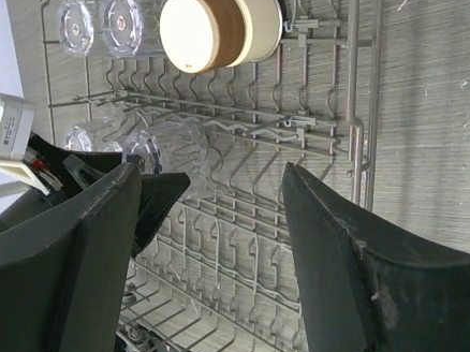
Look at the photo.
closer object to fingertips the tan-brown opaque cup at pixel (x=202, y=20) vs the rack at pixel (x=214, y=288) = tan-brown opaque cup
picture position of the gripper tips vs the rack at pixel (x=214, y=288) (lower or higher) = higher
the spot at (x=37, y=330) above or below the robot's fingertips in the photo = below
